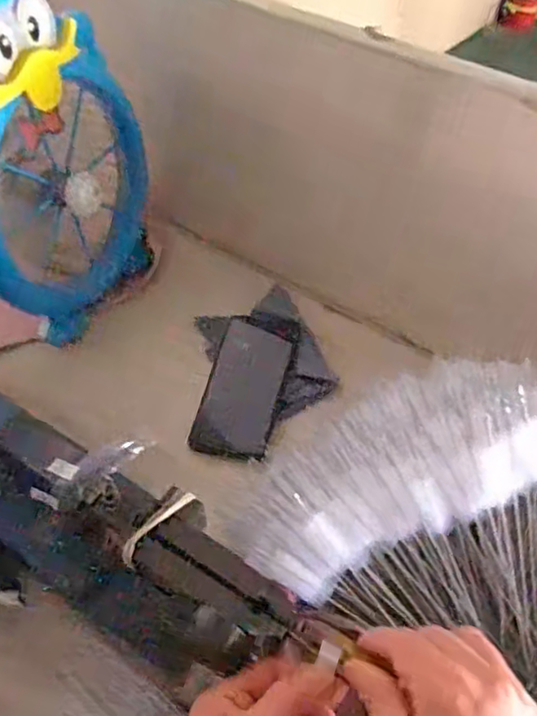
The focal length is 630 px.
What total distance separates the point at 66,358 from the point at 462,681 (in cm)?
52.4

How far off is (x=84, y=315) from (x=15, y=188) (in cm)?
14.3

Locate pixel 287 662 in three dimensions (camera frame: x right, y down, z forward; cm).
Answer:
(1.0, 16.9, 32.9)

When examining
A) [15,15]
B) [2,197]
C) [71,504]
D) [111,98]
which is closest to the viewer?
[71,504]

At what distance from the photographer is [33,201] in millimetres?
630

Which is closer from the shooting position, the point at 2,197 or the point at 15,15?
the point at 15,15

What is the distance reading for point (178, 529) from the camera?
1.234 feet

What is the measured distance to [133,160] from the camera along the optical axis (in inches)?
27.92

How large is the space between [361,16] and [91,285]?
1902mm

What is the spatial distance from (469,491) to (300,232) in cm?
41.4

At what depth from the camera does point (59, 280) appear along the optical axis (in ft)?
2.210

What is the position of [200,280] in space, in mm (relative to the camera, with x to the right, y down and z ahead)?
(-77, -83, 742)

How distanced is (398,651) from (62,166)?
537 millimetres

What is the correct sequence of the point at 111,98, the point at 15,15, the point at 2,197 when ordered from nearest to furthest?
the point at 15,15
the point at 2,197
the point at 111,98

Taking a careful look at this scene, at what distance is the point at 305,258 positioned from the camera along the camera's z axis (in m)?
0.723

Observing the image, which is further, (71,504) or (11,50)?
(11,50)

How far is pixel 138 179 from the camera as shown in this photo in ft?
2.350

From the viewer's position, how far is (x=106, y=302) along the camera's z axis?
0.720 m

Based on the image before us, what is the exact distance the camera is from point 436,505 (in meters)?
0.406

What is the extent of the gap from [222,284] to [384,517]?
39.4 centimetres

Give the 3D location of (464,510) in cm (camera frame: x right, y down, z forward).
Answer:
(12.8, 10.1, 40.2)

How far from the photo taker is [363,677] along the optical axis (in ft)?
1.002

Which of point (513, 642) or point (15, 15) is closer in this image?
point (513, 642)
